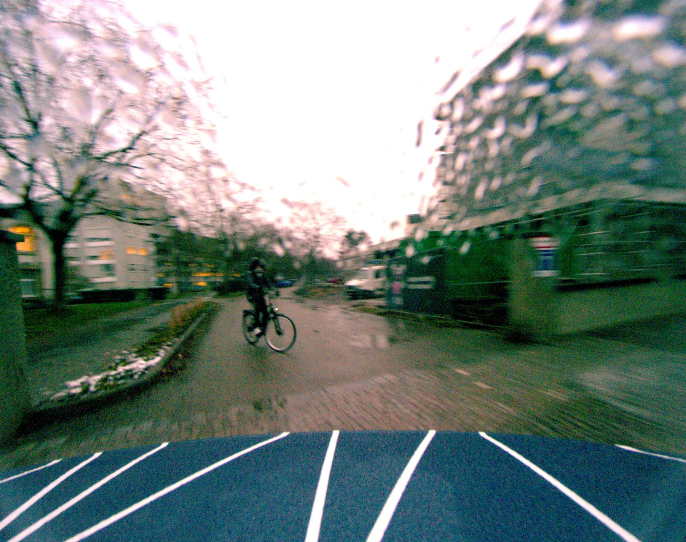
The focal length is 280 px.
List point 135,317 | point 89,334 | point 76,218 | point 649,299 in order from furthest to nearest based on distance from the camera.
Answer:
1. point 76,218
2. point 135,317
3. point 89,334
4. point 649,299

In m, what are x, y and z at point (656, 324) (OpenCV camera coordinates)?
(7.09, 1.21, 6.53)

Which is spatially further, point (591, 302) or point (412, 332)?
point (412, 332)

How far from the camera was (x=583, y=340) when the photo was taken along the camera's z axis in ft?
18.1

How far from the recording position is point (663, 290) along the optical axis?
663cm

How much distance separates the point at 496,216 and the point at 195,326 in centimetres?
2273

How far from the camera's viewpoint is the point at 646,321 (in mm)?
6345

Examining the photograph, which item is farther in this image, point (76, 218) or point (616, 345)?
point (76, 218)

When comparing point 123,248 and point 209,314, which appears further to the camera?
point 123,248

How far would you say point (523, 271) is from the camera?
511cm

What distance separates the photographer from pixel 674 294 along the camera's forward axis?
6767mm

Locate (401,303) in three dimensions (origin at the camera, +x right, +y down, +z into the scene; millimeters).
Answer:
(1906, 1069, 9274)

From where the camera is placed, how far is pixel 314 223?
98.5ft

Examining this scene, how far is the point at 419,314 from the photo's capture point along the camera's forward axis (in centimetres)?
818

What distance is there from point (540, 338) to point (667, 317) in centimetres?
437

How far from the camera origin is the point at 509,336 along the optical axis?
5.21 meters

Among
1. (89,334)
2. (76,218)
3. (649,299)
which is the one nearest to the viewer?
(649,299)

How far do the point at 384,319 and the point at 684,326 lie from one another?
6970 mm

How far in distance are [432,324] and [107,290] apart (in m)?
27.0

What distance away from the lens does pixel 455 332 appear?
22.3 feet

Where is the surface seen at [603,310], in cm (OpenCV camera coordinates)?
(524, 80, 579)

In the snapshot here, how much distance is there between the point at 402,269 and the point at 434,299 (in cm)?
181

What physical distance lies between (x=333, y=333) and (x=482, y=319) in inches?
145
